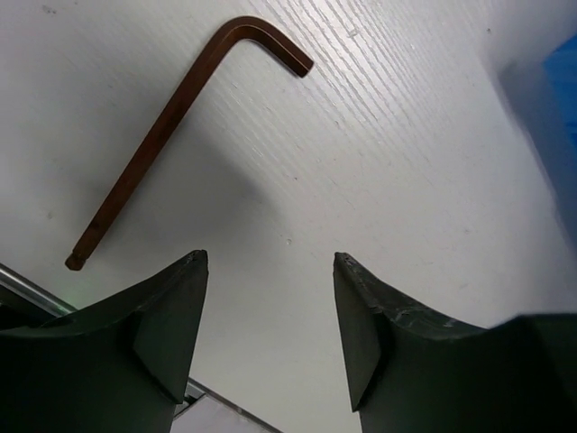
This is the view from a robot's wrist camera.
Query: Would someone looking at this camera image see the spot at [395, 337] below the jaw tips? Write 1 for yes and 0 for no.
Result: 1
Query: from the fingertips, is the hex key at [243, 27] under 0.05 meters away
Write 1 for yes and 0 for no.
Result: 0
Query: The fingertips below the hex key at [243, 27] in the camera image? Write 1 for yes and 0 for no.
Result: 1
